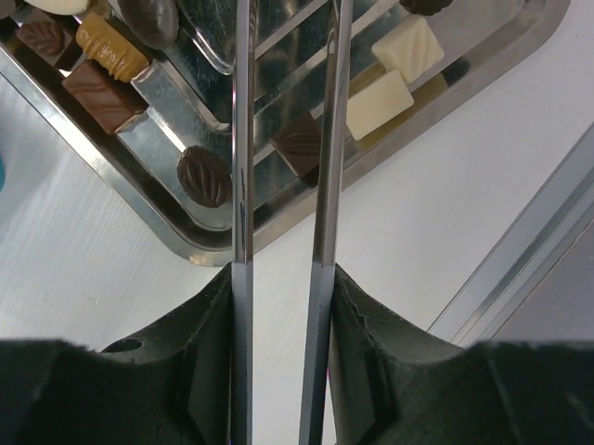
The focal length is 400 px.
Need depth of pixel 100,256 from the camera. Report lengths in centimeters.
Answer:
24.2cm.
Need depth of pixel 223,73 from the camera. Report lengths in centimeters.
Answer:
21.1cm.
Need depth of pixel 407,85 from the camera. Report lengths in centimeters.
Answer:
22.1cm.
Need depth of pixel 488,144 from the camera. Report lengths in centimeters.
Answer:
24.0cm.
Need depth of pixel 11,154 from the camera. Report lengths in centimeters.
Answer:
21.6cm.
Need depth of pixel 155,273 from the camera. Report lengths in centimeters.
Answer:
24.9cm.
